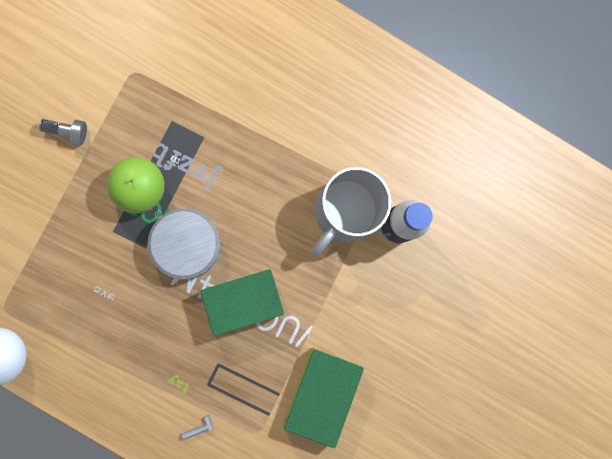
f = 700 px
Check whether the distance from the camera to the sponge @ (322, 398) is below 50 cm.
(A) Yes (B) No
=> B
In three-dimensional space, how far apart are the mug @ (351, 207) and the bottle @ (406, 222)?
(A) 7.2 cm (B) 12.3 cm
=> B
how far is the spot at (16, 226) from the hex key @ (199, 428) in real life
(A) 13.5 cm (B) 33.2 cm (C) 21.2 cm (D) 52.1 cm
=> B
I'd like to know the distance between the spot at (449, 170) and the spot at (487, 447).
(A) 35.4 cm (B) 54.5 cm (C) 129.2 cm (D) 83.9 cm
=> A
